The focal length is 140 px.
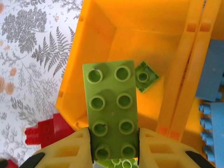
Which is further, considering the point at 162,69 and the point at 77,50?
the point at 162,69

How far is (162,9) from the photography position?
0.450 feet

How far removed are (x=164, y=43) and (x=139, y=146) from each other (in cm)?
16.1

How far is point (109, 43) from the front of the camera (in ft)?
0.70

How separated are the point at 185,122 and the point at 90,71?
83 millimetres

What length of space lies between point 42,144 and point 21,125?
3.71 inches

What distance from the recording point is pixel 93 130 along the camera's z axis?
8.2 cm

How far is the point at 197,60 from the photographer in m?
0.11

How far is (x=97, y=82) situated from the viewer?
0.263ft

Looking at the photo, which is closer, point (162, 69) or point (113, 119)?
point (113, 119)

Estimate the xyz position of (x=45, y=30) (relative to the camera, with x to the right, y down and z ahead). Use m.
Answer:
(-0.143, -0.113, 0.285)

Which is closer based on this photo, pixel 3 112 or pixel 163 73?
pixel 163 73

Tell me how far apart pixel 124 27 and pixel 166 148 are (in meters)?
0.18

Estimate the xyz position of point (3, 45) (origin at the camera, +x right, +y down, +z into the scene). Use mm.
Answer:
(-273, -97, 336)

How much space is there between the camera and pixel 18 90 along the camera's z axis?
301 millimetres

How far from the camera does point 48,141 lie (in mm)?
230

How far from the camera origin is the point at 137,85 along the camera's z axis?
17.9 centimetres
